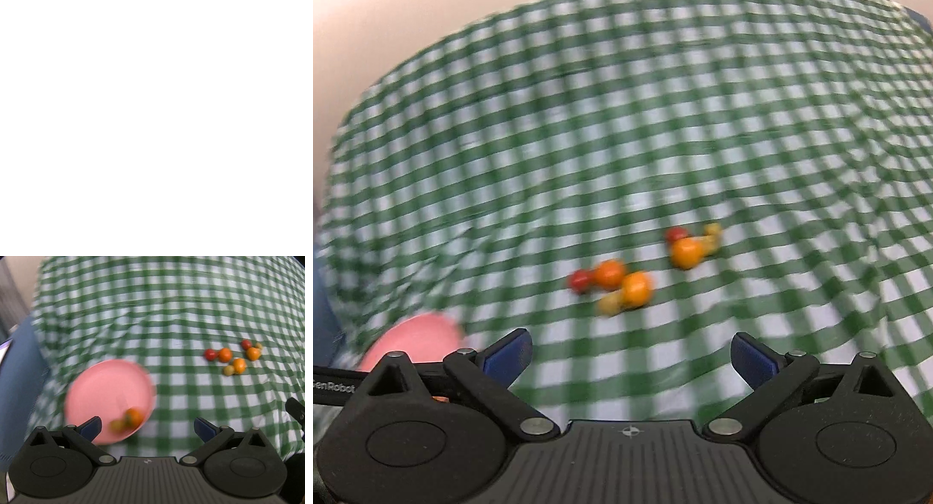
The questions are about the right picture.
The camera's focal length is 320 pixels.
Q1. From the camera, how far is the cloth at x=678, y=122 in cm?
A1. around 56.7 cm

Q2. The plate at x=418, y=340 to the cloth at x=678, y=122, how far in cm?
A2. around 58.0 cm

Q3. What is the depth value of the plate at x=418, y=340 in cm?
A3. around 38.7 cm

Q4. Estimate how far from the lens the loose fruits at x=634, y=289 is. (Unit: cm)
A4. around 36.6 cm

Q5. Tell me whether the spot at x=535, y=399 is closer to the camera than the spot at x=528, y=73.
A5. yes

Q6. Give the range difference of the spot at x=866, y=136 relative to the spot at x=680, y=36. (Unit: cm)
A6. around -9.4 cm

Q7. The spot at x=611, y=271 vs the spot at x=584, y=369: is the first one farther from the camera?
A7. yes

